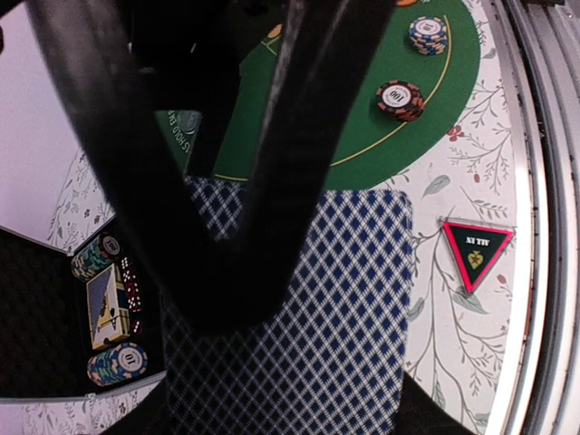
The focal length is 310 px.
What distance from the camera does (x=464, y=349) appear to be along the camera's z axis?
0.193 metres

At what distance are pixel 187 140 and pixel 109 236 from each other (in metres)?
0.157

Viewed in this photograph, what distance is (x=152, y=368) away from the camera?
0.276m

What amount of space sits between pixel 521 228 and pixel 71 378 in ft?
1.603

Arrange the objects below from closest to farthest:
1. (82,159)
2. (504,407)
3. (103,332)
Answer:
(504,407), (103,332), (82,159)

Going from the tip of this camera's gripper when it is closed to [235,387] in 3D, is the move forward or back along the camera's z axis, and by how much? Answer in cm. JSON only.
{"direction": "back", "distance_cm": 3.1}

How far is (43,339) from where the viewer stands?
0.861 feet

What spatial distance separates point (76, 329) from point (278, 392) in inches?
14.60

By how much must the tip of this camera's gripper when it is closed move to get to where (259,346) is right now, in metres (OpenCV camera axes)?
(-0.007, -0.022, -0.030)

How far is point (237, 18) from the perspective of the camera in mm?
85

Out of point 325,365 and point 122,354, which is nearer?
point 325,365

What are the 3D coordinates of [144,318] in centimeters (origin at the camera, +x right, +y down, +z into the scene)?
(-15.4, 11.3, 29.6)

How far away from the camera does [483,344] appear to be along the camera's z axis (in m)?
0.188

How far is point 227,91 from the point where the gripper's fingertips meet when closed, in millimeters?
112

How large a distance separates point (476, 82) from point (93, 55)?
13.04 inches

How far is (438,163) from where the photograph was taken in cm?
24.7

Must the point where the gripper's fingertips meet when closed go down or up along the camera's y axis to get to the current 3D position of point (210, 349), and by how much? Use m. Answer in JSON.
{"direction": "up", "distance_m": 0.021}

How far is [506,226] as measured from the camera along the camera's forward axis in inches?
8.19

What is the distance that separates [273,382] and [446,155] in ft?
0.821

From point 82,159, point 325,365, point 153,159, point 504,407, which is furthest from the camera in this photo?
point 82,159

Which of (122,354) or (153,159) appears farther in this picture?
(122,354)

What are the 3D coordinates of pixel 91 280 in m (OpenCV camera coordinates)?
(-0.253, 0.086, 0.337)

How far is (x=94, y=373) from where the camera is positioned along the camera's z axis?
0.272 meters

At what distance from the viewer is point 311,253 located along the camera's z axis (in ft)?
0.219

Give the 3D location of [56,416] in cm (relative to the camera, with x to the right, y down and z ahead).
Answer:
(-38.1, 33.5, 33.3)

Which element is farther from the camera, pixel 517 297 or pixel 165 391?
pixel 517 297
